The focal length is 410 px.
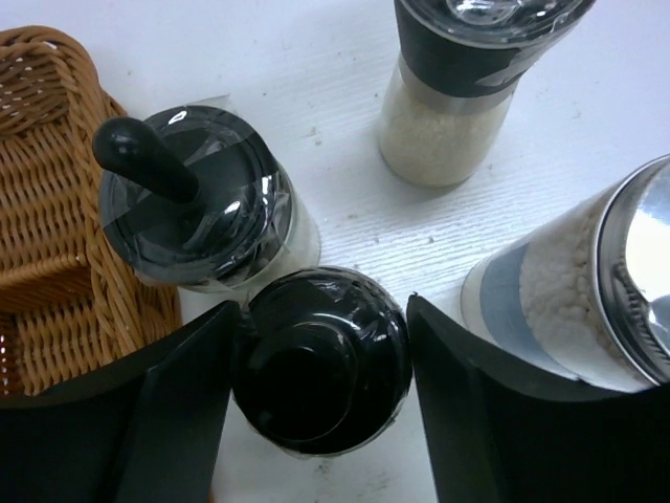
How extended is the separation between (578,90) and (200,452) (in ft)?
0.898

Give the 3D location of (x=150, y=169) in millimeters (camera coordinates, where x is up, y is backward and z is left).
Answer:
(22, -107, 49)

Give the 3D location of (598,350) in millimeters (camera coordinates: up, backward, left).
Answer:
(-23, -100, -64)

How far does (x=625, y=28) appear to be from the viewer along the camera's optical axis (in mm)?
250

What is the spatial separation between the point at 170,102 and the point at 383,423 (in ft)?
0.794

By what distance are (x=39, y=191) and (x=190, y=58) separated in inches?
4.96

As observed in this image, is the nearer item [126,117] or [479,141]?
[126,117]

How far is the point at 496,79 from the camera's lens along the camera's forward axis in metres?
0.135

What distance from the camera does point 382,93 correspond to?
254 mm

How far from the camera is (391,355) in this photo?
0.115 meters

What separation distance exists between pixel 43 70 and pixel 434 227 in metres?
0.230

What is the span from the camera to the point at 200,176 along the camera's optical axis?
0.133 m

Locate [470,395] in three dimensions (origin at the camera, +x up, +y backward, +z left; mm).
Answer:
(-27, -80, -26)

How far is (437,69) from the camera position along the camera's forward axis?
13.7 cm

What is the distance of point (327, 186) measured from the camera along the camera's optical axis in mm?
247

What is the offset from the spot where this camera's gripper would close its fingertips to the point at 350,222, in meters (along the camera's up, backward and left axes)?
(0.038, -0.093, -0.013)

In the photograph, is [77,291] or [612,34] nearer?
[77,291]

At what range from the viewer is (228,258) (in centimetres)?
13.2

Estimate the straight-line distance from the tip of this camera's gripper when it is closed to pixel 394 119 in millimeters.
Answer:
108

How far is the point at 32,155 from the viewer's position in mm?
253

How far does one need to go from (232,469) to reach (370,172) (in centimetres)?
18.6

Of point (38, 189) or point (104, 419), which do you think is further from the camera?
point (38, 189)

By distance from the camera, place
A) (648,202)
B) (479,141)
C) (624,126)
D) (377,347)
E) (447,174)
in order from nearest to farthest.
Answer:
1. (648,202)
2. (377,347)
3. (479,141)
4. (447,174)
5. (624,126)

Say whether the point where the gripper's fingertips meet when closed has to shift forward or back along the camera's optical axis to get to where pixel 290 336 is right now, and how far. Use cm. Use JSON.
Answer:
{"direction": "back", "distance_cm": 4.4}

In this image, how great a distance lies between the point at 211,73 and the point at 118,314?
0.548ft

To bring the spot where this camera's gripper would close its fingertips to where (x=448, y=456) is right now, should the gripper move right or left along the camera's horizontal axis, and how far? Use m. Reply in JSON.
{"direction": "right", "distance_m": 0.032}

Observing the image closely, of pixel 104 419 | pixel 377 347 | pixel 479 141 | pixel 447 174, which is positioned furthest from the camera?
pixel 447 174
